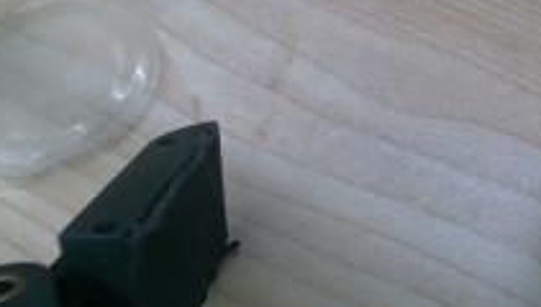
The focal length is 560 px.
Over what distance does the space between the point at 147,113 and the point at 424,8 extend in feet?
0.220

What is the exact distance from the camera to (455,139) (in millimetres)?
111

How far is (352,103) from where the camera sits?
0.118 meters

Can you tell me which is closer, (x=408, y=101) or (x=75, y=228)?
(x=75, y=228)

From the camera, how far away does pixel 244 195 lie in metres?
0.112

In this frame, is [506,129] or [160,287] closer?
[160,287]

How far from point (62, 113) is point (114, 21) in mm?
25

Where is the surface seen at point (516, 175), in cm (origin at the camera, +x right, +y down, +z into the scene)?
(4.9, 0.5, 10.5)

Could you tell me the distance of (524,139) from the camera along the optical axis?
0.108 metres

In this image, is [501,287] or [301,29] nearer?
[501,287]

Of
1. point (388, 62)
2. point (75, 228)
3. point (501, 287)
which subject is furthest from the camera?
point (388, 62)

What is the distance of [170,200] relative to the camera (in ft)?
0.238

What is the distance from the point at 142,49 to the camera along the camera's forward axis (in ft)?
0.430

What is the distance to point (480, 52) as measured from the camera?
4.67 inches

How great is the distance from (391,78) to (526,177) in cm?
3.6

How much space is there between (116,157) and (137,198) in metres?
0.051

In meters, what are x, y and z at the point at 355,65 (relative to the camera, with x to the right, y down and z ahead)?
(0.019, -0.020, 0.122)

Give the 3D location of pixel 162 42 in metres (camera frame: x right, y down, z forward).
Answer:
(-0.024, -0.026, 0.132)

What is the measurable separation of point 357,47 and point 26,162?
0.073 meters

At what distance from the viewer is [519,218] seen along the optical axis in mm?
101

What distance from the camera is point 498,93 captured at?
114 millimetres

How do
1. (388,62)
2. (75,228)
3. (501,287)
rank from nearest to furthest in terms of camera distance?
1. (75,228)
2. (501,287)
3. (388,62)
